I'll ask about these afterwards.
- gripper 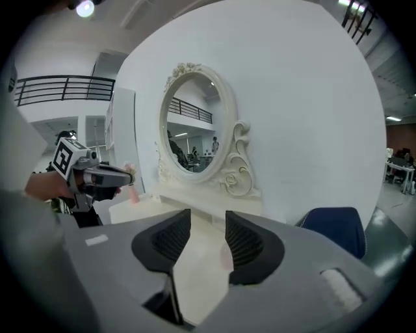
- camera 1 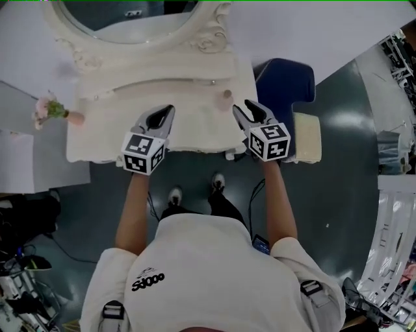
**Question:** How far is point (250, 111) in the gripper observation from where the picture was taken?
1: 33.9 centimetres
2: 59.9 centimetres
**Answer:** 1

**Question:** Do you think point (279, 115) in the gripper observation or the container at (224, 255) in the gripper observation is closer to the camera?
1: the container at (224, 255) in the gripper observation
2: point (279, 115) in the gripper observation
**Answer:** 1

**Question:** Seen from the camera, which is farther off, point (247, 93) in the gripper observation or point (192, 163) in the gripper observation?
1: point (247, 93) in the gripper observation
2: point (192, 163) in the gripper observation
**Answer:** 2

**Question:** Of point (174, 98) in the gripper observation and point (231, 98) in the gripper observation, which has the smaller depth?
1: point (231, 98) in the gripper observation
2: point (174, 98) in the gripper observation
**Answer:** 1

